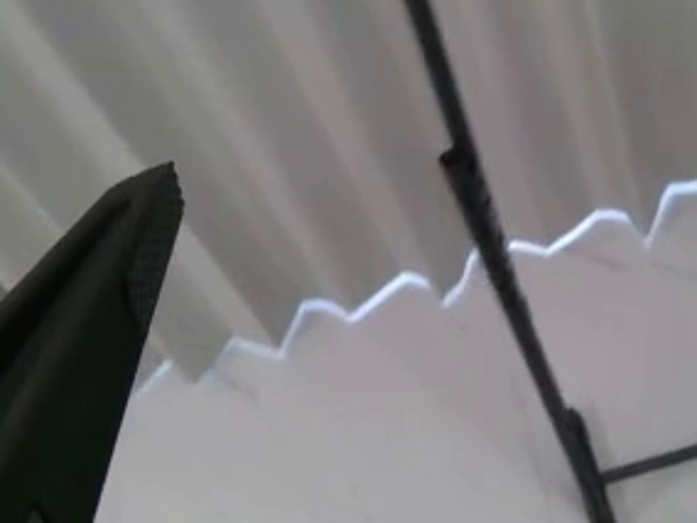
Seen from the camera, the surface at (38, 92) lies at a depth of 126 centimeters.
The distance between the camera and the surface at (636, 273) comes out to 142 centimeters.
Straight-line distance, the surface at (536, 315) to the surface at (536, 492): 34 centimeters.
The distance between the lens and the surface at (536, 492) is 122 centimeters.
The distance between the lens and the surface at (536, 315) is 144 centimeters.
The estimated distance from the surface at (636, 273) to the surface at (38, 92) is 106 centimeters.
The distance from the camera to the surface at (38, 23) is 117 centimeters.
